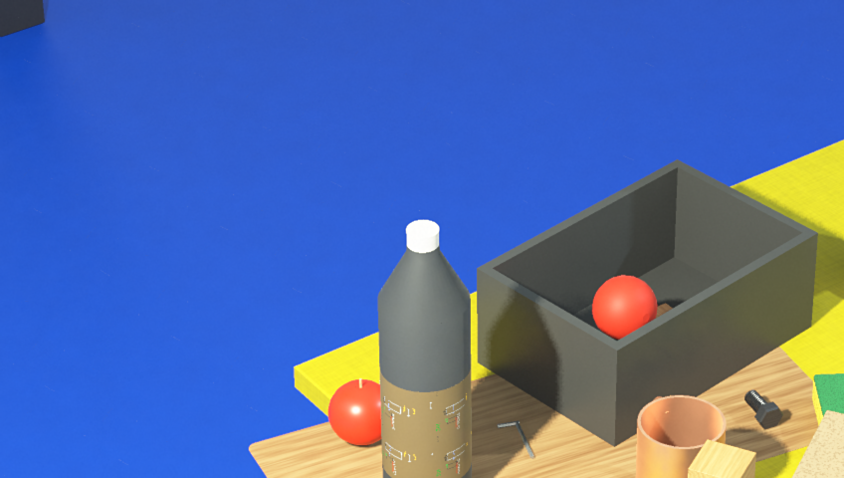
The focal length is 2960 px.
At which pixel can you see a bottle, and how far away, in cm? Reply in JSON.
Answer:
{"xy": [425, 363], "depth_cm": 278.2}

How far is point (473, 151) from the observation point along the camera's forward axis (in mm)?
4756

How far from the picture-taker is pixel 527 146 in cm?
476.6

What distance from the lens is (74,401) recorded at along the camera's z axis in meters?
4.216

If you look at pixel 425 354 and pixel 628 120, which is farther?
pixel 628 120

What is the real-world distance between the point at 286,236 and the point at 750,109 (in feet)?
2.725

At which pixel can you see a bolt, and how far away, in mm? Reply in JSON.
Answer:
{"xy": [763, 409], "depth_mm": 2986}

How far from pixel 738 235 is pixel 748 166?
5.127 ft

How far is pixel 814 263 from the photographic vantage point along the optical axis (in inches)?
121.99

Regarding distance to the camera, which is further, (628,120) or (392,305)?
(628,120)

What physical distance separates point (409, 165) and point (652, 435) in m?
1.880

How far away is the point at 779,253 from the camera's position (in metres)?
3.048

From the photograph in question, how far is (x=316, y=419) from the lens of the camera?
13.688 ft

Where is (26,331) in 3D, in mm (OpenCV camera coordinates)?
(-583, 136, 4362)

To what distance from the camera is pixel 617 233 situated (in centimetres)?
316.2

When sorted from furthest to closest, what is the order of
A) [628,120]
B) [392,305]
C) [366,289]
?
[628,120]
[366,289]
[392,305]

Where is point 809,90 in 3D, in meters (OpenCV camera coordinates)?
(0.642, -0.246, 4.900)

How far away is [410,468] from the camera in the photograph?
2855 mm

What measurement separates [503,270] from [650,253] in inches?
9.38
